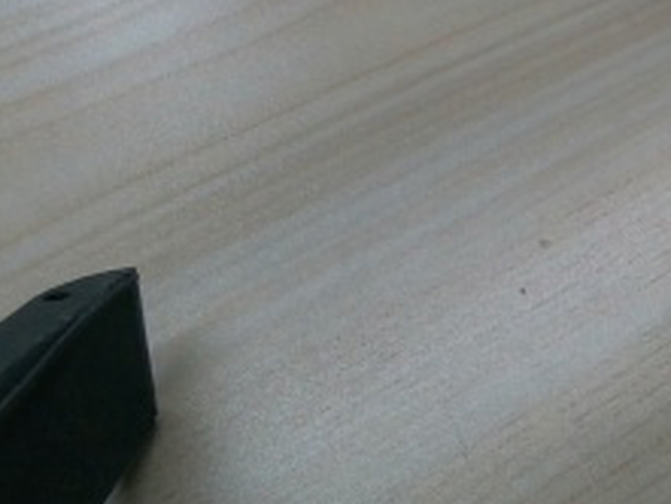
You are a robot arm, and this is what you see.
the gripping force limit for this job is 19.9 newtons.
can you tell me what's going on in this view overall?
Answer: the camera is looking down at a pale surface with wood grain running diagonally across it. a dark, angular piece, probably part of the gripper, pokes in at the lower left. apart from a couple of tiny specks, the rest of the surface looks empty.
Estimate, in the real 3D scene, the distance from the table at <411, 107> to the point at <311, 347>. I need it in centimeters. A rough figure will do. Return JSON.
Answer: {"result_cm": 6}
Estimate the camera's range to the table at <411, 107>. I need it in centimeters. A rough figure will do. Return JSON.
Answer: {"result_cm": 15}
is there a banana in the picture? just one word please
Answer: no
So how far away from us is the point at <201, 296> in this picture? I need it in centimeters. A rough figure will do. Return JSON.
Answer: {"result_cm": 13}
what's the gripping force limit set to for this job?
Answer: the gripping force limit is 19.9 newtons.
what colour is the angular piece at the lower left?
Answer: it's black, or a very dark grey.
